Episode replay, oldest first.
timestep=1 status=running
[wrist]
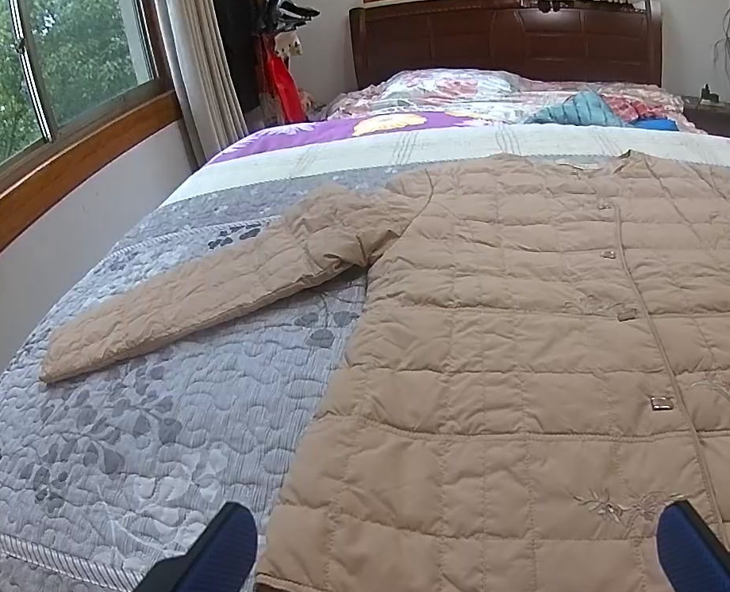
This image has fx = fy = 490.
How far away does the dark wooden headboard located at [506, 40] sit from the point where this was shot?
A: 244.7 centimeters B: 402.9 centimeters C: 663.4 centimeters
A
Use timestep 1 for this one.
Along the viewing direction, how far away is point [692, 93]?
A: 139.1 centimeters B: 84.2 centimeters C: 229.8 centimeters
C
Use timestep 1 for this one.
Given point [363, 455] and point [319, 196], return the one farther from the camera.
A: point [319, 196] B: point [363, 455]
A
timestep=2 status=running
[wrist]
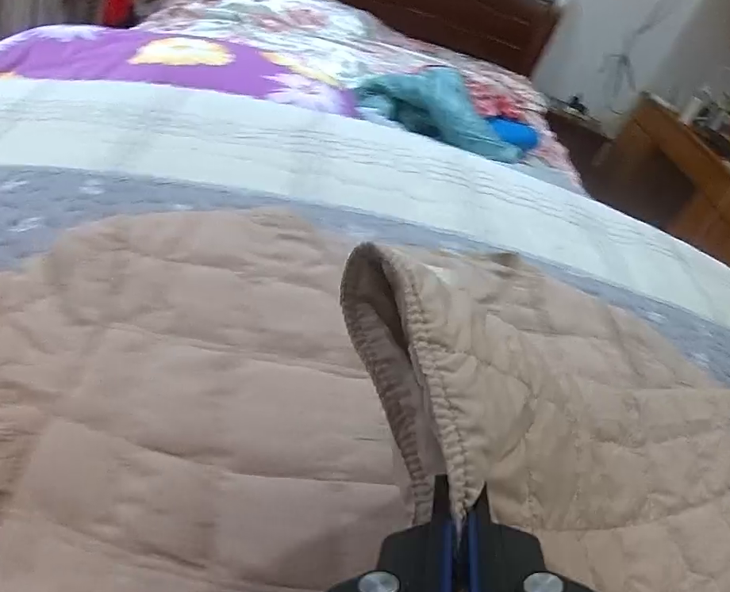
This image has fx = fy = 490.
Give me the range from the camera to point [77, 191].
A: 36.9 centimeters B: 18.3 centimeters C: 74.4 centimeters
A
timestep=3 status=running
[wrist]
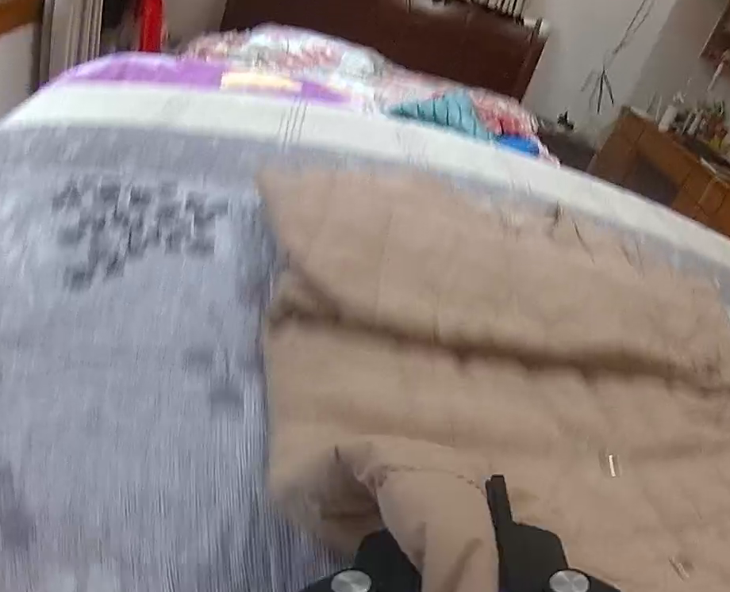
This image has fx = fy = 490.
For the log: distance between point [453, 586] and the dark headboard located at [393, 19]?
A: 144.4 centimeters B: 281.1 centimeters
B
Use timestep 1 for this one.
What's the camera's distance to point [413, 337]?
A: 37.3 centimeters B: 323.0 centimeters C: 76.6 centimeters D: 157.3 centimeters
A
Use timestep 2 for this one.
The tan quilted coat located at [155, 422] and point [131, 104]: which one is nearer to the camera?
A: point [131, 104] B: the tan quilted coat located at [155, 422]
B
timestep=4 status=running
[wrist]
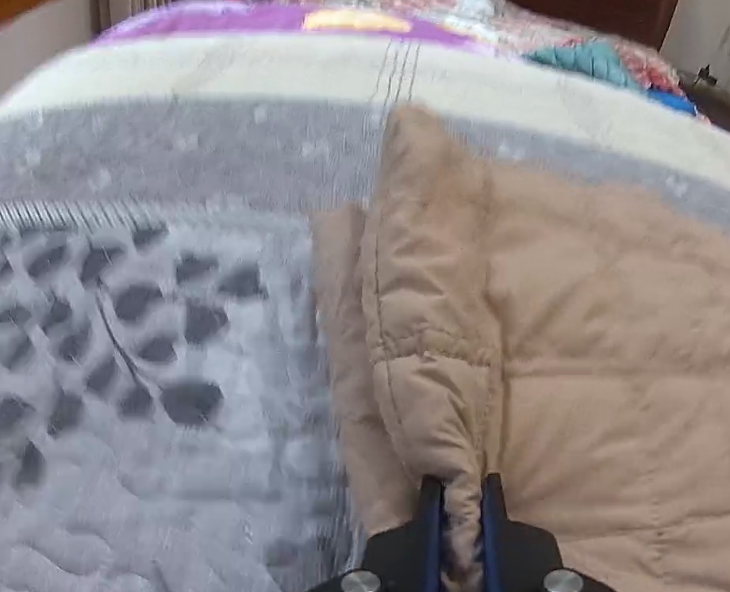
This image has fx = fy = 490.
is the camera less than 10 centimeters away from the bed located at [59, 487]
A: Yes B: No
B
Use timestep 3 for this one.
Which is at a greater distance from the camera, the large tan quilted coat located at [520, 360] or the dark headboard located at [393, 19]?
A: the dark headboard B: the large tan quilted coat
A
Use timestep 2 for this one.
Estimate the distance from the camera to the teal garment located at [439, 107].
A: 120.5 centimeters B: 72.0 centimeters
A
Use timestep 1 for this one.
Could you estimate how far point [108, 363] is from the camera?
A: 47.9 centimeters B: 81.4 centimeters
A
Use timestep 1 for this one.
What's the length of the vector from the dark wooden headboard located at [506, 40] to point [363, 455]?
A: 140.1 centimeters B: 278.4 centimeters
B
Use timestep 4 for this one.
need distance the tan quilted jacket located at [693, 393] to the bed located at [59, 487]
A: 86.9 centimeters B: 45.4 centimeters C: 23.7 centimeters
C
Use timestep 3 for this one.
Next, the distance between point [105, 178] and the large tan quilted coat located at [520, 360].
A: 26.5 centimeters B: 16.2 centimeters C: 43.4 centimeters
C
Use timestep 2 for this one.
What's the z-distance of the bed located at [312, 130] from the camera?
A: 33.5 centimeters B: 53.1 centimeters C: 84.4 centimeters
B
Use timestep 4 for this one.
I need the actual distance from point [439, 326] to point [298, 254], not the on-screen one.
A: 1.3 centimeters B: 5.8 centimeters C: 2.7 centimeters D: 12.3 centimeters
D
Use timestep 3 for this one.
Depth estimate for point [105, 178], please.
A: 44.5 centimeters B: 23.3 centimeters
A
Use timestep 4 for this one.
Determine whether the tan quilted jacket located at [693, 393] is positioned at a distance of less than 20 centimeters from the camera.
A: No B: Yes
B
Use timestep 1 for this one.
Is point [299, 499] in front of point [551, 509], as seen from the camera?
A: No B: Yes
A
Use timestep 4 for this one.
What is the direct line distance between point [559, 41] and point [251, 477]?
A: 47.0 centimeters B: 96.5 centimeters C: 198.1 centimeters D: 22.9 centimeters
C
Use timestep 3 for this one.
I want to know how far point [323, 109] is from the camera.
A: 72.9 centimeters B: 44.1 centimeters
A
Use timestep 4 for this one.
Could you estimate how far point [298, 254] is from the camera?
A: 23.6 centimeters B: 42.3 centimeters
A
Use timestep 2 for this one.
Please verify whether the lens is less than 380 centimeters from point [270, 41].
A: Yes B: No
A
